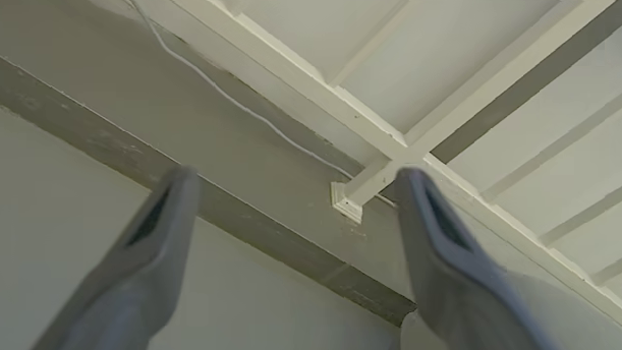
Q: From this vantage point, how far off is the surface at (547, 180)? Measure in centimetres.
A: Roughly 118.6 cm
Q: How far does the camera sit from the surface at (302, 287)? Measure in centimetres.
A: Roughly 85.8 cm
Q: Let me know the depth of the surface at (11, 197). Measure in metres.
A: Roughly 0.592 m
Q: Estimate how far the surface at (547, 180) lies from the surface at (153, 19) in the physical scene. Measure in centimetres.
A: Roughly 94.2 cm
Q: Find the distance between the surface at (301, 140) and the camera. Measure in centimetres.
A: Roughly 102.0 cm
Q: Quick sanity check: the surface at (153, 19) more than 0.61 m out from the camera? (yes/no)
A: Yes
